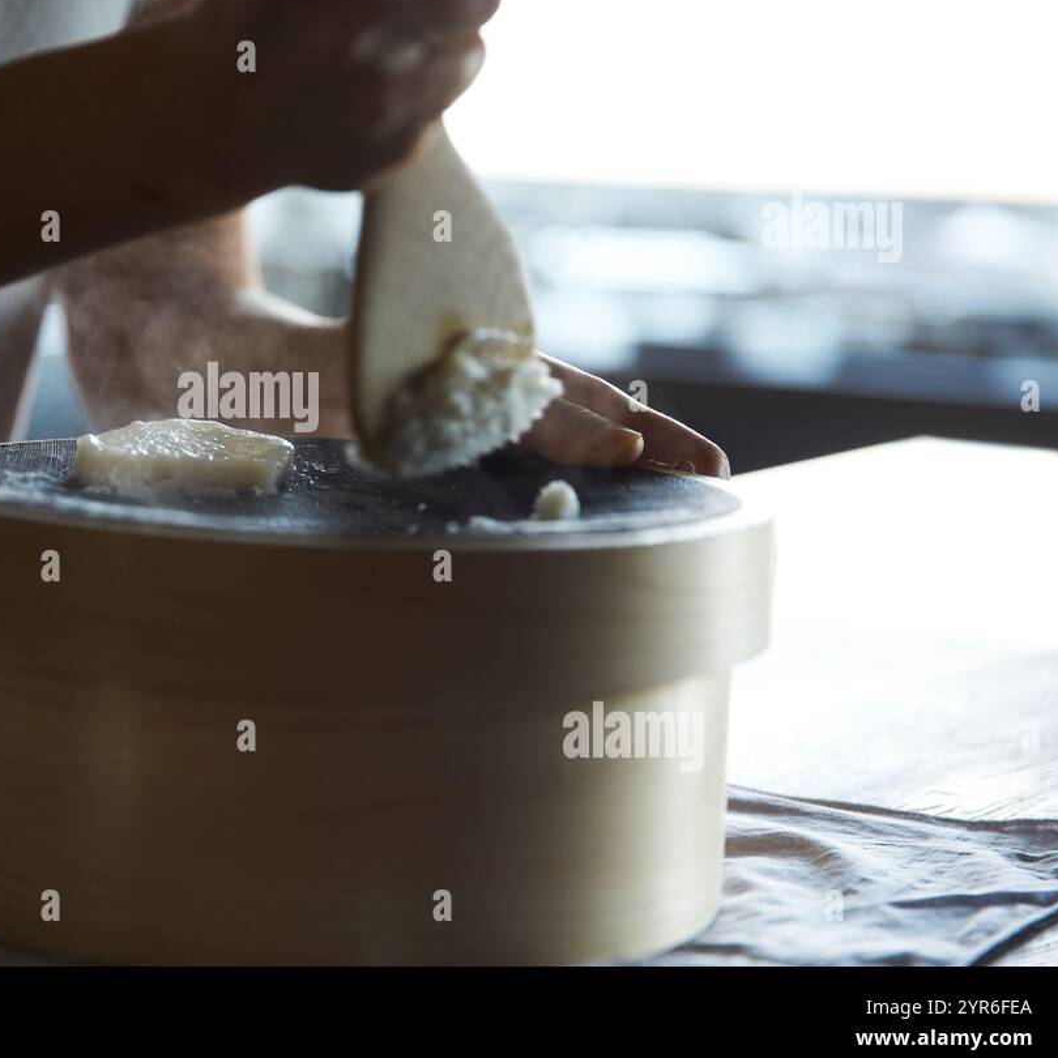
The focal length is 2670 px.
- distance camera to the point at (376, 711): 650 mm.
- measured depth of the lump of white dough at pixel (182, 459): 746 mm.
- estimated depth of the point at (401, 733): 653 mm.
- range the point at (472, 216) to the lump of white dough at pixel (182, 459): 109 mm.
